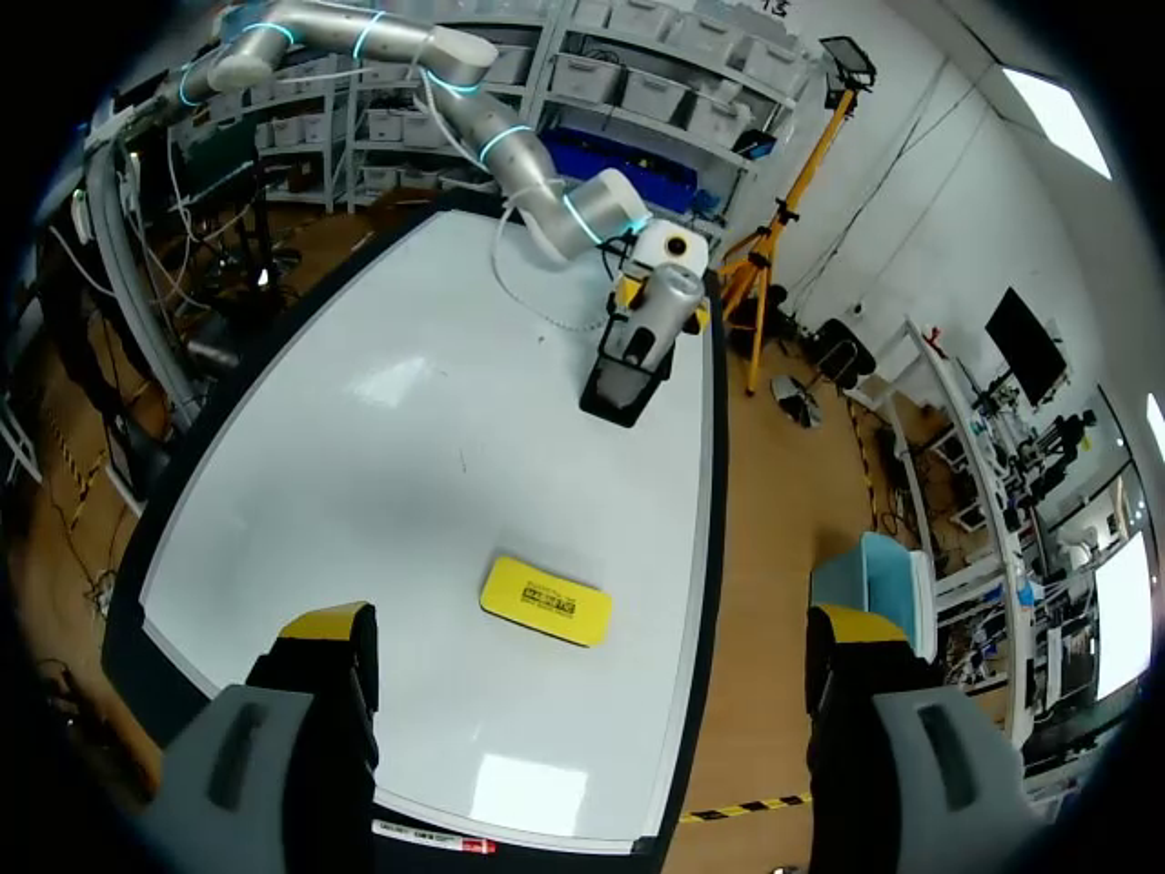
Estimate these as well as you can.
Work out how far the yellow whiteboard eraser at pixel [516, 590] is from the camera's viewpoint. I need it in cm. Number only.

30.1

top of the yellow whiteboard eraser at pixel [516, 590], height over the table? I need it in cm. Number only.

2.6

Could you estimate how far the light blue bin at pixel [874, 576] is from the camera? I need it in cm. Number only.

123.8

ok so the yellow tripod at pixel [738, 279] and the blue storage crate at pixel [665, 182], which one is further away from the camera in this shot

yellow tripod

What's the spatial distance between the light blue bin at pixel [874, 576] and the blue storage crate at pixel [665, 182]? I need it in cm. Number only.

202.4

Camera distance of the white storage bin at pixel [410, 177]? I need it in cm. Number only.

170.6

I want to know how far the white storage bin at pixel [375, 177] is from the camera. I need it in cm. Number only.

173.6

